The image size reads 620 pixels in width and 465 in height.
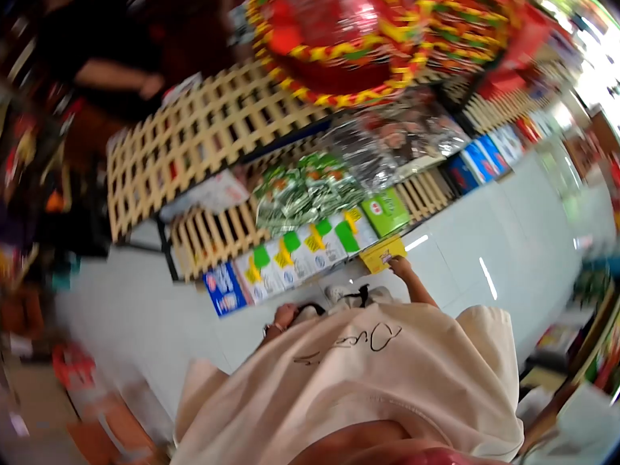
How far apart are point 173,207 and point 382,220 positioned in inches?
30.67

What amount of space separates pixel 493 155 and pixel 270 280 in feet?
3.74

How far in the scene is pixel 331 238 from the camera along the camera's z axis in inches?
36.95

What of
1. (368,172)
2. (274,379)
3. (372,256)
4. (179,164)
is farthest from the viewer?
(372,256)

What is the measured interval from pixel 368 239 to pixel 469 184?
1.858 feet

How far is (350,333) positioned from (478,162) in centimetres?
100.3

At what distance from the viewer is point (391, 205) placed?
0.91 m

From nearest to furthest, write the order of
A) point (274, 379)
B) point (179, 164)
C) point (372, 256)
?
point (274, 379), point (179, 164), point (372, 256)

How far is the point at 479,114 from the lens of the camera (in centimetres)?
79.8

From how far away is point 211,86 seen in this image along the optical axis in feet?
1.73

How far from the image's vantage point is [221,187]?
26.12 inches

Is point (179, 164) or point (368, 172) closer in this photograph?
point (179, 164)

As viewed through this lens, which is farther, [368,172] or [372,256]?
[372,256]

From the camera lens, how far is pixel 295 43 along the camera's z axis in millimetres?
299

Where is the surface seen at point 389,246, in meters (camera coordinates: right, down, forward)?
(0.411, 0.071, 1.222)

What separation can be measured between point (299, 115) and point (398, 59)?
0.27 metres

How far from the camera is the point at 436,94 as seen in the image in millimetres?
795

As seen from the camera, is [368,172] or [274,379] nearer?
[274,379]

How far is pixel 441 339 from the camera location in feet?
0.76

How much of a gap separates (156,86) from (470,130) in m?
1.28

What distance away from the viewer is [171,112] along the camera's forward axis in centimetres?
53.0

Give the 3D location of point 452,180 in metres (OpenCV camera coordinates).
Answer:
(0.664, -0.242, 0.989)

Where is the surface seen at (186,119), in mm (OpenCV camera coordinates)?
(-310, -286, 516)
